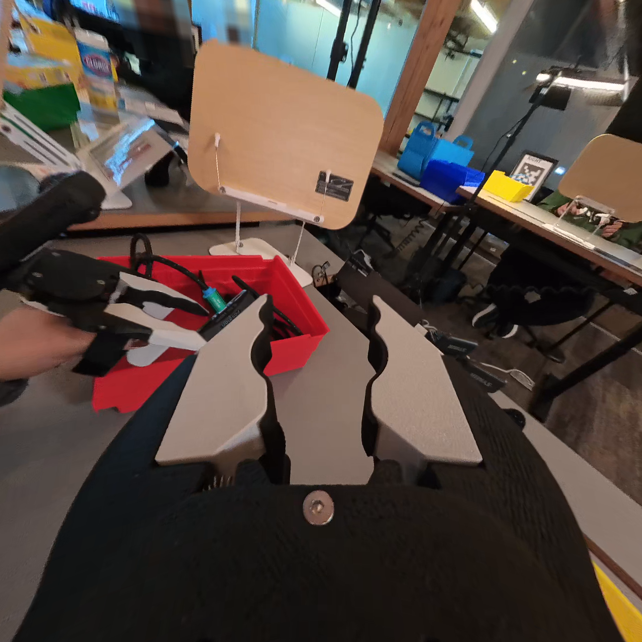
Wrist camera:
Comparing point (148,105) and point (350,434), the more distant object is point (148,105).
Seen from the camera, point (229,249) lies at a depth of 67 cm.
From the viewpoint of this photo, point (132,130) is 65 cm away.
The estimated depth of point (450,50) from the camera is 320 cm.
